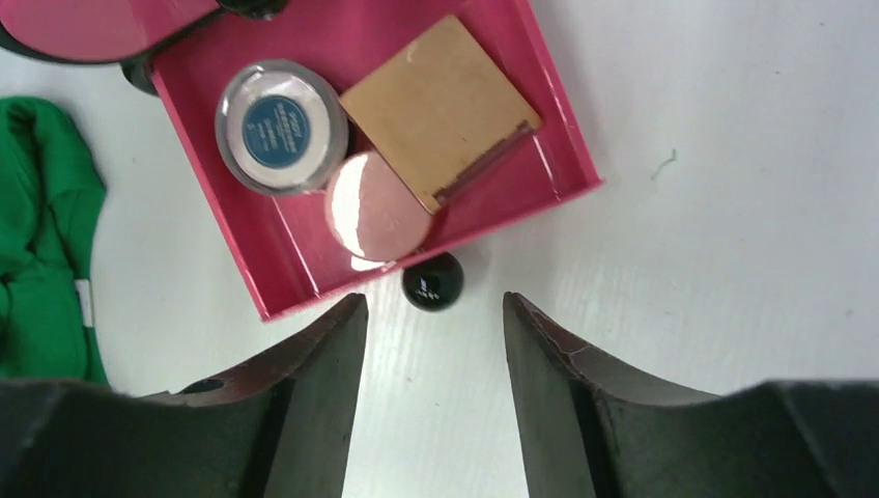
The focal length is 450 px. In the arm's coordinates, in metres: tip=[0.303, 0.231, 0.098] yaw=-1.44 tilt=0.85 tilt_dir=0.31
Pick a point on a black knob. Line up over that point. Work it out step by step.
Black knob: pixel (434, 277)
Spot straight below the gripper: (460, 279)
Error right in the image ~ -0.011 m
Error up in the image ~ 0.001 m
Image right, in the arm's axes = (cos(yaw), sin(yaw)) = (cos(-1.44), sin(-1.44)) = (0.130, -0.991)
Image up, in the arm's axes = (-sin(yaw), cos(yaw)) = (0.991, 0.130)
Move = error right * image right + error up * image up = -0.011 * (0.130, -0.991) + 0.001 * (0.991, 0.130) = (0.000, 0.011) m
New position = tip + move = (0.303, 0.231) + (0.000, 0.011) = (0.303, 0.242) m
Distance to move = sqrt(0.000**2 + 0.011**2) = 0.011 m
Lined up already (within 0.02 m)? 0.011 < 0.02, so yes
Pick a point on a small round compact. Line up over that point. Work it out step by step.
Small round compact: pixel (282, 119)
Spot straight below the gripper: (460, 279)
Error right in the image ~ -0.083 m
Error up in the image ~ 0.074 m
Image right, in the arm's axes = (cos(yaw), sin(yaw)) = (cos(-1.44), sin(-1.44)) = (0.130, -0.991)
Image up, in the arm's axes = (-sin(yaw), cos(yaw)) = (0.991, 0.130)
Move = error right * image right + error up * image up = -0.083 * (0.130, -0.991) + 0.074 * (0.991, 0.130) = (0.063, 0.092) m
New position = tip + move = (0.303, 0.231) + (0.063, 0.092) = (0.366, 0.323) m
Distance to move = sqrt(0.063**2 + 0.092**2) = 0.112 m
Lined up already (within 0.02 m)? 0.112 >= 0.02, so no
